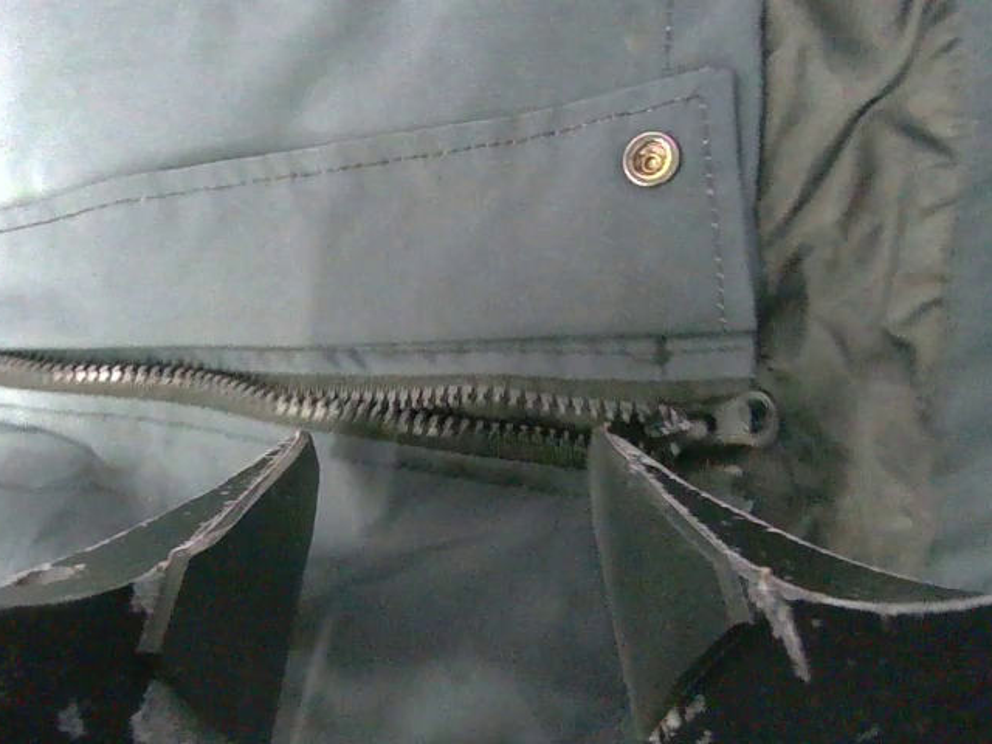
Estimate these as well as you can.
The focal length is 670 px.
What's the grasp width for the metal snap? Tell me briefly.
It's about 0.011 m across.
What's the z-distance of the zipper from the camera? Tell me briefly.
It's roughly 0.149 m from the lens.
